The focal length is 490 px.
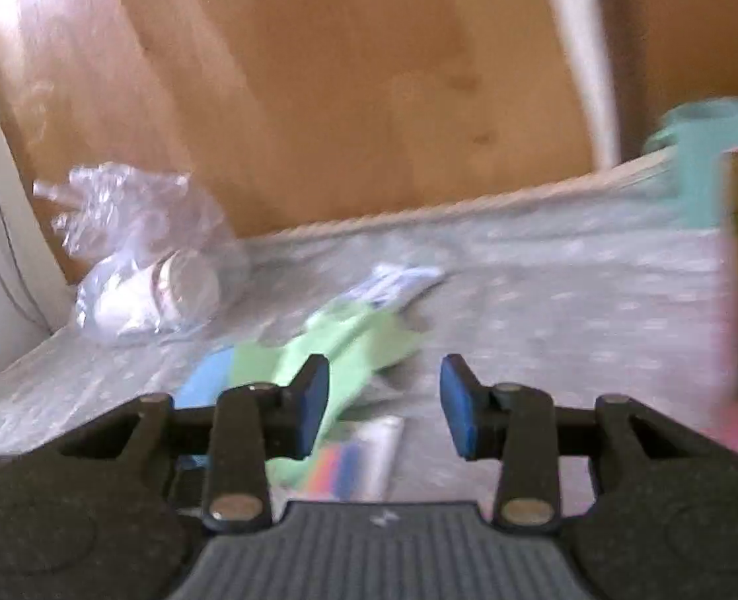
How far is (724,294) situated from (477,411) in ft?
0.836

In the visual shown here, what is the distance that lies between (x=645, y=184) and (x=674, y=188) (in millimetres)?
42

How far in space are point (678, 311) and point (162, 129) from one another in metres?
0.535

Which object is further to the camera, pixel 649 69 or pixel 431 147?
pixel 431 147

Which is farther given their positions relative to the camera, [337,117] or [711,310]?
[337,117]

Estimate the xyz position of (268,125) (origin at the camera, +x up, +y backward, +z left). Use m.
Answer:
(0.179, -0.480, 0.106)

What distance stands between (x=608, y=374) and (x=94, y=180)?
0.568 metres

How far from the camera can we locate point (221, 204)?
0.543 meters

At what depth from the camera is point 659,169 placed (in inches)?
14.18

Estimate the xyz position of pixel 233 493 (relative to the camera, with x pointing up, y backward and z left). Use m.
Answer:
(-0.027, -0.063, 0.019)

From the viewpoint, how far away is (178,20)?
0.427 meters

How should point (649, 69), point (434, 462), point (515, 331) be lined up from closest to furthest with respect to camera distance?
point (434, 462)
point (515, 331)
point (649, 69)

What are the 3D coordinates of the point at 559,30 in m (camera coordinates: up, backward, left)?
(0.238, -0.367, -0.172)

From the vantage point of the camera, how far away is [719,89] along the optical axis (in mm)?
331

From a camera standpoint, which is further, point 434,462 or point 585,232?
point 585,232

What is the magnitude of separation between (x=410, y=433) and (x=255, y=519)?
8.07 inches

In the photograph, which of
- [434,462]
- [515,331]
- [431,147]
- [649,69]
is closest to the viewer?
[434,462]

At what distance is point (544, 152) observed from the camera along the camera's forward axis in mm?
432

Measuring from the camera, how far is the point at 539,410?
0.283 ft

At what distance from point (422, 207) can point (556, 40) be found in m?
0.215

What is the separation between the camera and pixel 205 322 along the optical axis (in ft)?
1.540

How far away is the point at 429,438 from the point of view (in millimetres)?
247

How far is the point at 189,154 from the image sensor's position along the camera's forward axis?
0.517 m
